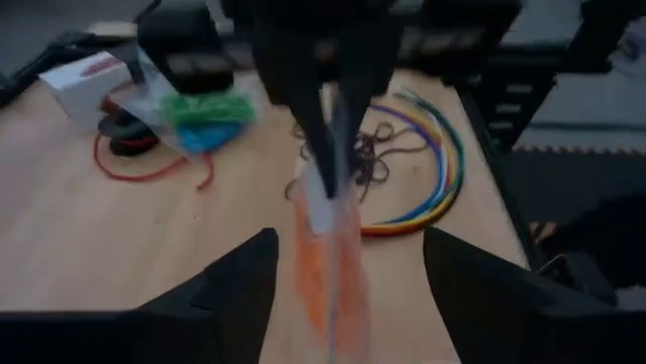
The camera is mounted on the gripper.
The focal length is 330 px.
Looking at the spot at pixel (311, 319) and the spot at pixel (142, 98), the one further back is the spot at pixel (142, 98).
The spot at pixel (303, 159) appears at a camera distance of 43.2 cm.
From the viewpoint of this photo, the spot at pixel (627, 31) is 54.6 cm away.
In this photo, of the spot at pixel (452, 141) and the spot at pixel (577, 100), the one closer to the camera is the spot at pixel (452, 141).
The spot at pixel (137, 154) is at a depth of 43.6 cm.
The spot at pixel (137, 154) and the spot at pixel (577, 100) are 227.3 cm apart.
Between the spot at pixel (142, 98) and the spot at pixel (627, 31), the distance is 77.8 cm.
